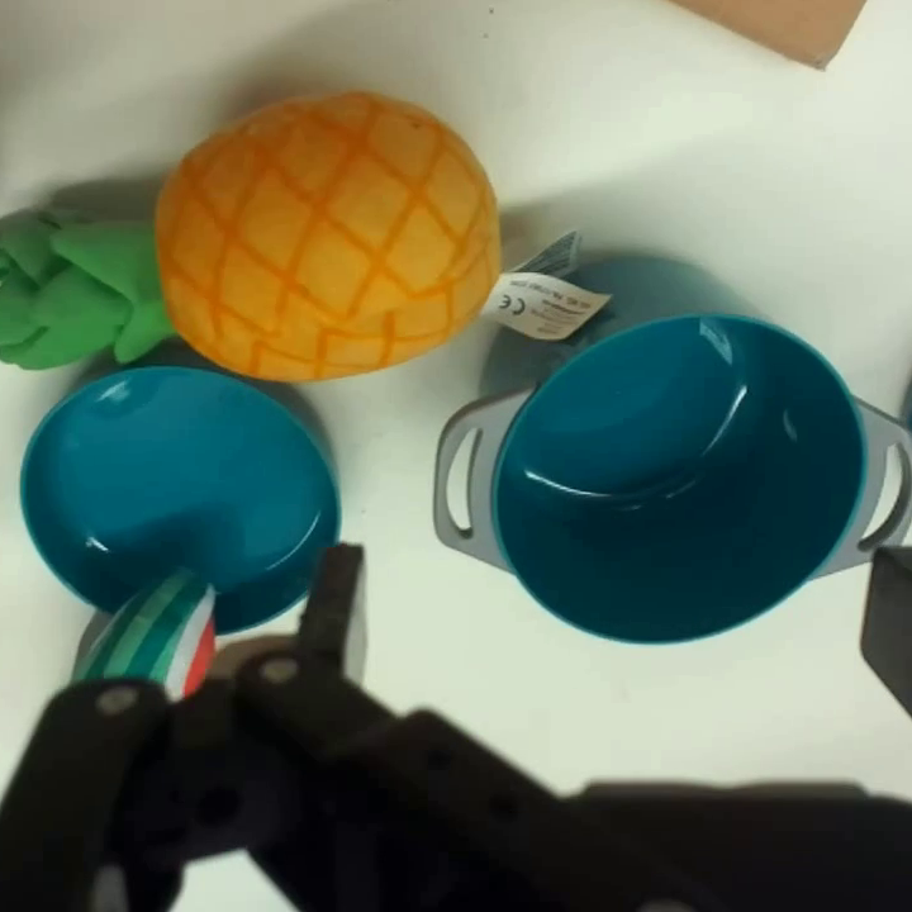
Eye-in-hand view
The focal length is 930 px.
the depth at the orange pineapple plush toy? Reply in plain English.
=> Looks like 237 mm.
Is the orange pineapple plush toy's width bigger than 200 mm?
=> Nope
